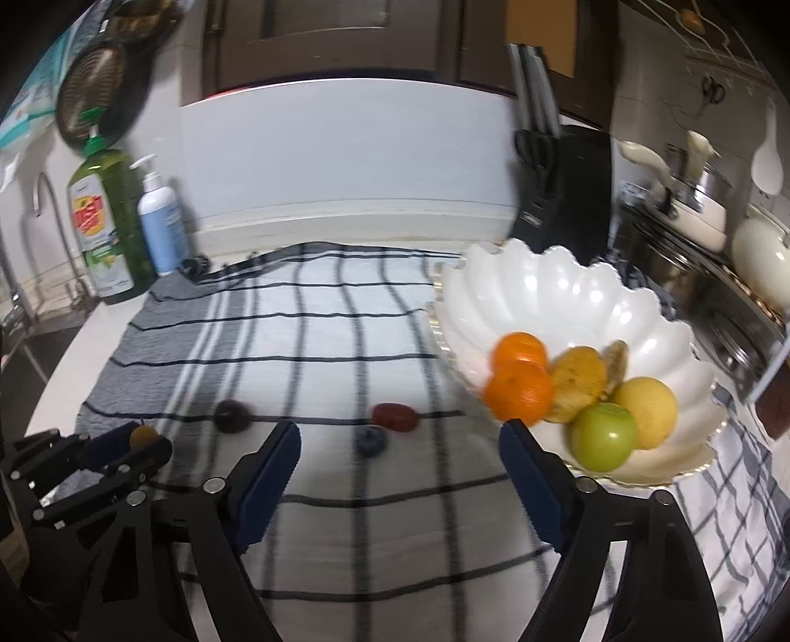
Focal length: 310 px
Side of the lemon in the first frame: right.
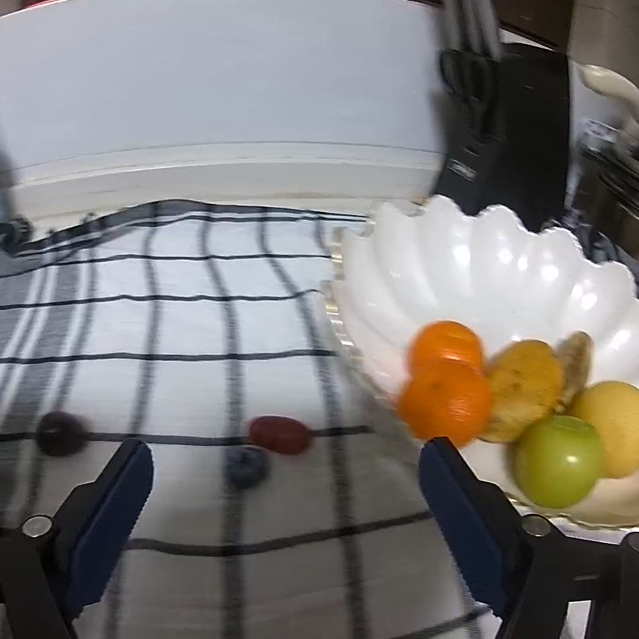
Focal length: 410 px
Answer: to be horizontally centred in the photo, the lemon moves left.
